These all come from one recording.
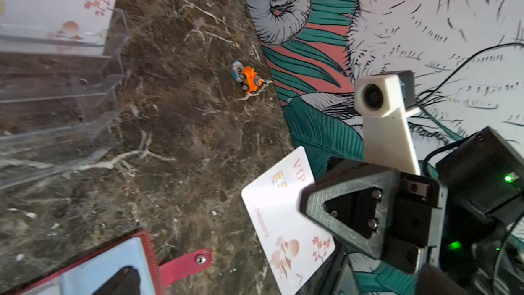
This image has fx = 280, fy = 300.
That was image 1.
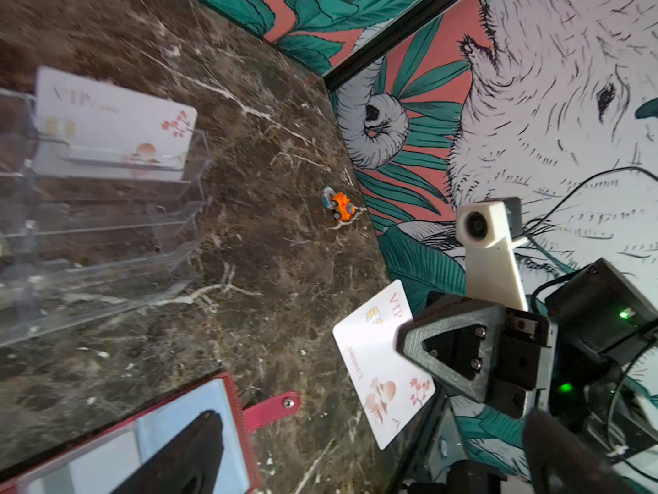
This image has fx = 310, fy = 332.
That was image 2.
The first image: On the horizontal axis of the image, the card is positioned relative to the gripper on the left.
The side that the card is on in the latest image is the left.
